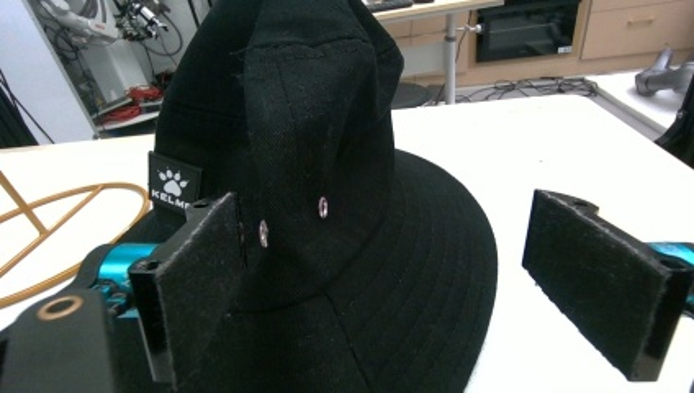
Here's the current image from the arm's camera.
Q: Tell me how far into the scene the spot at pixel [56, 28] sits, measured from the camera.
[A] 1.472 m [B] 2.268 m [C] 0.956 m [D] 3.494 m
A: B
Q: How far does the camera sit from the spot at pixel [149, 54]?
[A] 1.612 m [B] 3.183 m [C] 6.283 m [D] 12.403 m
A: B
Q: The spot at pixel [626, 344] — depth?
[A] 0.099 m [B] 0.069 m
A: B
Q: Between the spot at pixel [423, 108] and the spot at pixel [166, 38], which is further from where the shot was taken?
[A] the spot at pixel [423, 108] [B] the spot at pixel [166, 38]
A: B
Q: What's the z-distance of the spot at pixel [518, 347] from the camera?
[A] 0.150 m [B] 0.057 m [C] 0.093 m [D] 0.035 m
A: A
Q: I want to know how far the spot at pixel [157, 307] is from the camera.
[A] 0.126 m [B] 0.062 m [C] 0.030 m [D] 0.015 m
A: B
